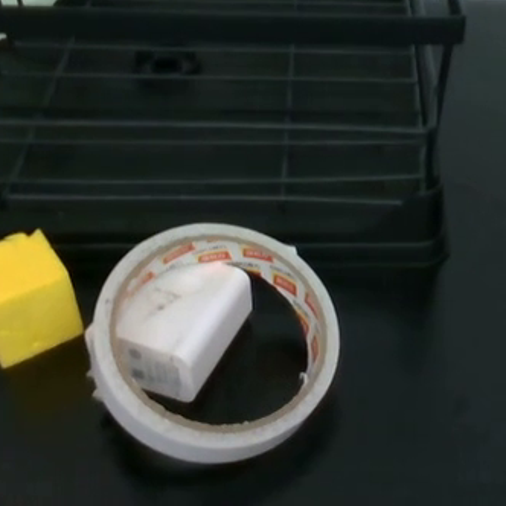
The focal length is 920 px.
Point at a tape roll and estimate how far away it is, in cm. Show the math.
Location: (174, 436)
Edge pixels: (102, 288), (323, 398)
Size in the image = sqrt((323 - 102)^2 + (398 - 288)^2) = 247 px
Physical size: about 10.0 cm
Distance = focal length * physical size / size in the image = 920 * 10.0 / 247 = 37.2 cm
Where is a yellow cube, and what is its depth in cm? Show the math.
Location: (19, 288)
Edge pixels: (0, 241), (43, 350)
Size in the image = sqrt((43 - 0)^2 + (350 - 241)^2) = 117 px
Physical size: about 5.0 cm
Distance = focal length * physical size / size in the image = 920 * 5.0 / 117 = 39.3 cm
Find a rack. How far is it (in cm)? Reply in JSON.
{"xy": [259, 87], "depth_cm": 55.1}
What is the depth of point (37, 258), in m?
0.396
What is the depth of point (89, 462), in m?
0.363
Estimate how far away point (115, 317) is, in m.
0.375
